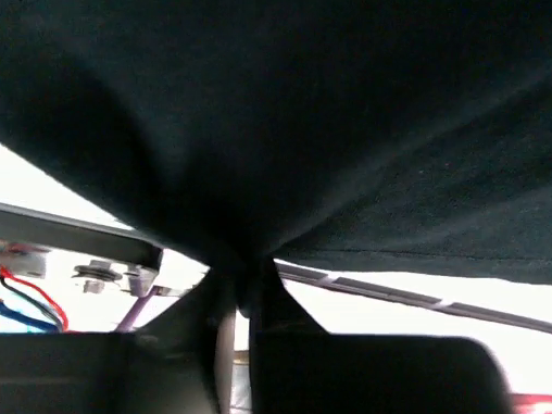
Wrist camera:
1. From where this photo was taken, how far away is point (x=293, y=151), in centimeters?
8.7cm.
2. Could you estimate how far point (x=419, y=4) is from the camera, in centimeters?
6.0cm.
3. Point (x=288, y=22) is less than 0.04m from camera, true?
No.
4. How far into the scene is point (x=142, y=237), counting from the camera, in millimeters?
153mm.
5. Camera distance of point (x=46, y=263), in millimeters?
166mm.
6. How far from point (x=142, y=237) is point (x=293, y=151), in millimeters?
86mm.
